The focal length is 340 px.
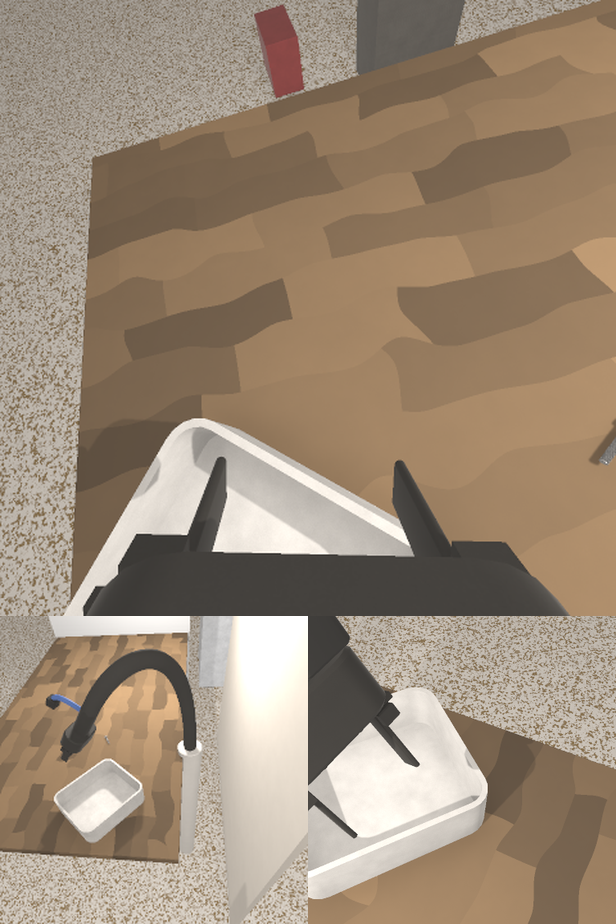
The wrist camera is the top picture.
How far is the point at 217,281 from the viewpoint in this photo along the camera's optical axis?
15.09 inches

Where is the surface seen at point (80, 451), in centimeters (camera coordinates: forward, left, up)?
(31.9, 22.5, -14.2)

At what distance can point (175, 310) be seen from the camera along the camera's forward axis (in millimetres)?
373

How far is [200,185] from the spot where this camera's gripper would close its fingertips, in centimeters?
41.8

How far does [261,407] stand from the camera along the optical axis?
0.320m

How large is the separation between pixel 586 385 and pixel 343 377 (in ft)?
0.667

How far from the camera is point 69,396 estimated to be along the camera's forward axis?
4.146 ft

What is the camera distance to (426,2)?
143.6cm

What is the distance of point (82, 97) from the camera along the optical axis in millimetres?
2101

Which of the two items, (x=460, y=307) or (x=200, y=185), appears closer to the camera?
(x=460, y=307)

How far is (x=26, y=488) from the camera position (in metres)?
1.137

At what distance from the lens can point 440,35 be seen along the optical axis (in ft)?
5.134

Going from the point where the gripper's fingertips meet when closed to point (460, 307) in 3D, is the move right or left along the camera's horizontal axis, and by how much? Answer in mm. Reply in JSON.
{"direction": "right", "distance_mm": 148}

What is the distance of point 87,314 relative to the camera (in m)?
0.385

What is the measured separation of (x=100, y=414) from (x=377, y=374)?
0.281 meters

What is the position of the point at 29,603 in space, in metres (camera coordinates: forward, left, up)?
(0.995, 0.868, -0.919)

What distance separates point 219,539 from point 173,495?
0.174 feet

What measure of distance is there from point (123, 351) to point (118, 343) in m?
0.012

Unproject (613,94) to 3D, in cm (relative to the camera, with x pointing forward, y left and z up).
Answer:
(43.2, -36.6, 25.8)

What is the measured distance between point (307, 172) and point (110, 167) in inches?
11.84

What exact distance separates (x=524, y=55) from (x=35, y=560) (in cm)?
174.9
